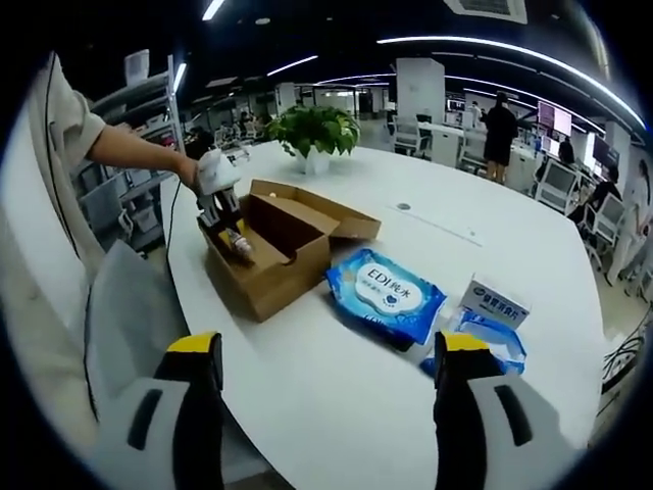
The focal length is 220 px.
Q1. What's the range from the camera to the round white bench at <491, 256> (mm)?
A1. 384 millimeters

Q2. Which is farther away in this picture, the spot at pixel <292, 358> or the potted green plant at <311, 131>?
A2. The potted green plant at <311, 131>

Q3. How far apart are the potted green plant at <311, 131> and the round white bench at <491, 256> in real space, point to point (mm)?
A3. 713 millimeters

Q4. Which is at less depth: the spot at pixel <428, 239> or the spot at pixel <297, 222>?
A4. The spot at pixel <297, 222>

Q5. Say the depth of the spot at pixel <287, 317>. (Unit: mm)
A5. 320 millimeters

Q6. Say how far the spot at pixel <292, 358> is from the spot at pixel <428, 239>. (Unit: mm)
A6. 380 millimeters

